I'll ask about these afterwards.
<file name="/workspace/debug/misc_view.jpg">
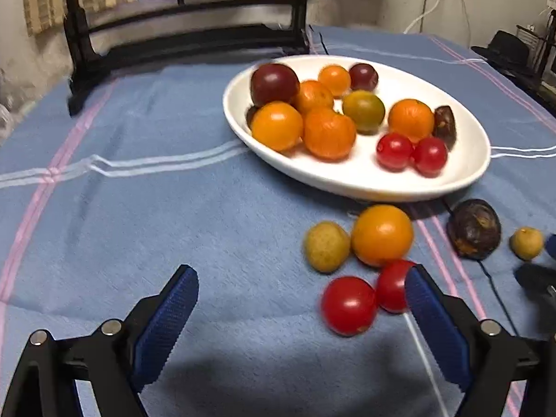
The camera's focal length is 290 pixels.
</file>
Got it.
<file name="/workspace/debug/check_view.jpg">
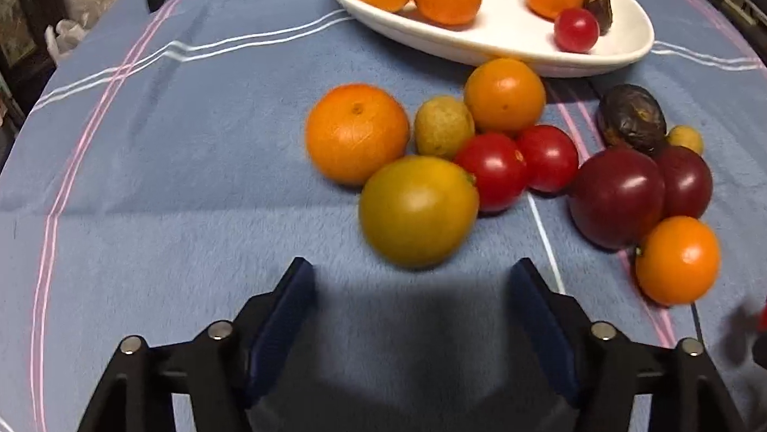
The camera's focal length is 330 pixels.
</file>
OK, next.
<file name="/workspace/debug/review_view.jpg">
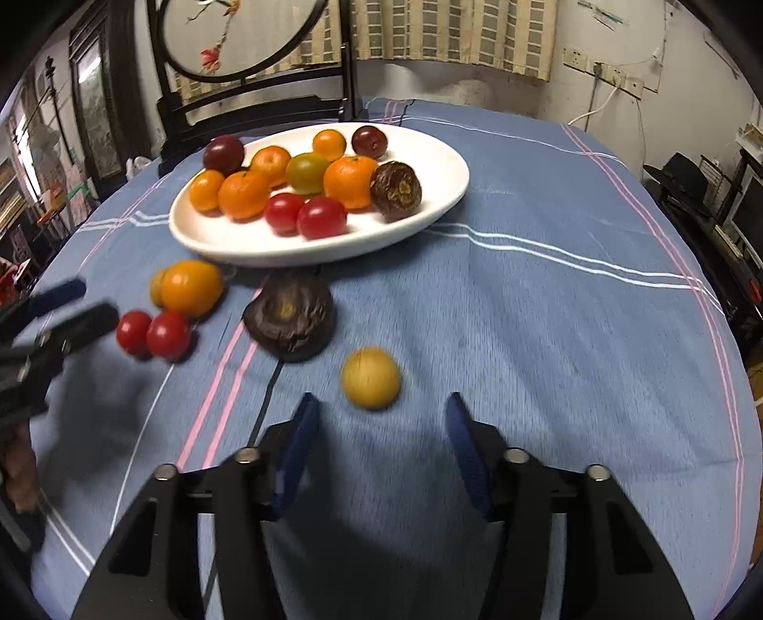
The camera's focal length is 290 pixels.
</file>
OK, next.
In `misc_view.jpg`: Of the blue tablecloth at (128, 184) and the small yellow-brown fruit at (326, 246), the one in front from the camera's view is the small yellow-brown fruit.
